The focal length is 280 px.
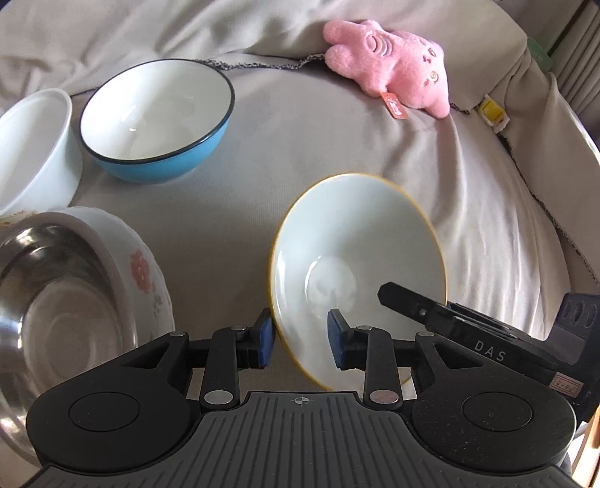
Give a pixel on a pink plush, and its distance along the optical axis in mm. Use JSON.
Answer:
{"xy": [394, 64], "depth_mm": 337}

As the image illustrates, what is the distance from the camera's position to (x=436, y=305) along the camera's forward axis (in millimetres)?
163

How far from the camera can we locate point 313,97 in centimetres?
33.5

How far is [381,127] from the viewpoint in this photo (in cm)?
34.4

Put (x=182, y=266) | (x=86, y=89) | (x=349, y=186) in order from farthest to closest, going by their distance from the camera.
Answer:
(x=86, y=89) → (x=182, y=266) → (x=349, y=186)

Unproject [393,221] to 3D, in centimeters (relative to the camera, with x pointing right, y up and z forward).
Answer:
(5.9, 1.7, 17.0)

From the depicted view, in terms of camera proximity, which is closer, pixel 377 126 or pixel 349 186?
pixel 349 186

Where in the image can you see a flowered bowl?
(146, 278)

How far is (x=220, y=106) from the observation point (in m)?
0.22

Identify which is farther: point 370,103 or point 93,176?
point 370,103

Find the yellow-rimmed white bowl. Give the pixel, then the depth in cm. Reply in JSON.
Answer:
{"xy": [356, 259], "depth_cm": 17.8}

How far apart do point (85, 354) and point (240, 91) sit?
1.073 ft

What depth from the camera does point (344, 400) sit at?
0.06m

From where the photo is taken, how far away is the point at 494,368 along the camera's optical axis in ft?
0.21

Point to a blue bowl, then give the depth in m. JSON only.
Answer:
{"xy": [158, 120], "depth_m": 0.249}

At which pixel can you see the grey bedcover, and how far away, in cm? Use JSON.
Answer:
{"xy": [338, 143], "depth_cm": 31.1}

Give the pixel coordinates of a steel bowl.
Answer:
(56, 300)

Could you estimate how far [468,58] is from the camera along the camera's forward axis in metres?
0.42

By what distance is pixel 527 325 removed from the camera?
0.31 m

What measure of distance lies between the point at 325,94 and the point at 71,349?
0.41 metres

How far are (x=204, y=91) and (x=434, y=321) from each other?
27.2cm

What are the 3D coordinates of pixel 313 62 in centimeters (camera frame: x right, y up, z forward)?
(2.2, 29.5, 37.6)

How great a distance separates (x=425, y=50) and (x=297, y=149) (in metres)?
0.30
